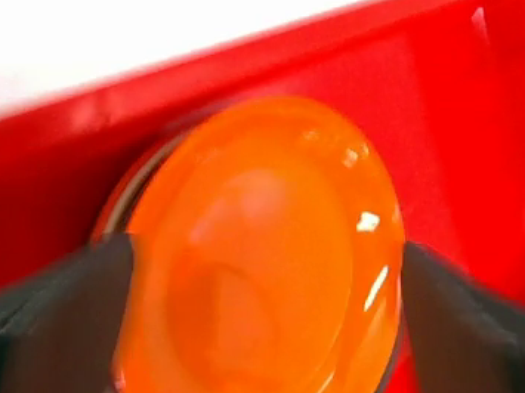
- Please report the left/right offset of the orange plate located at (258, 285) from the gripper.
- left: 0.6cm
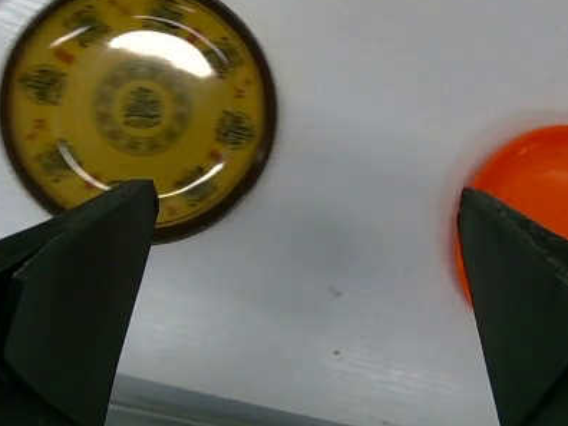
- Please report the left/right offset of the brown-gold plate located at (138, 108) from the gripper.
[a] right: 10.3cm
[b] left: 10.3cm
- b
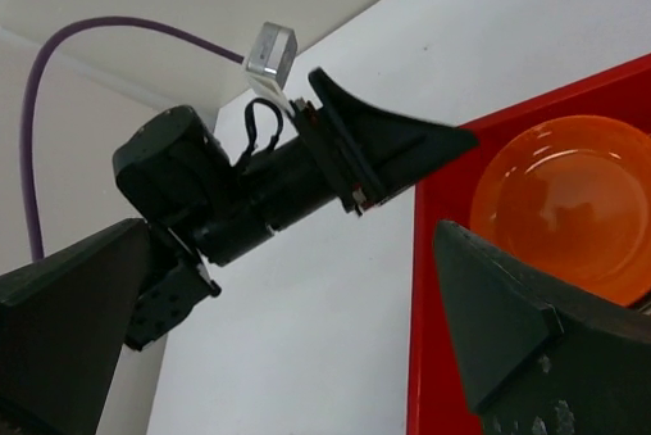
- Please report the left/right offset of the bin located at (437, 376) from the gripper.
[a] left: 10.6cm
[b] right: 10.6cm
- b
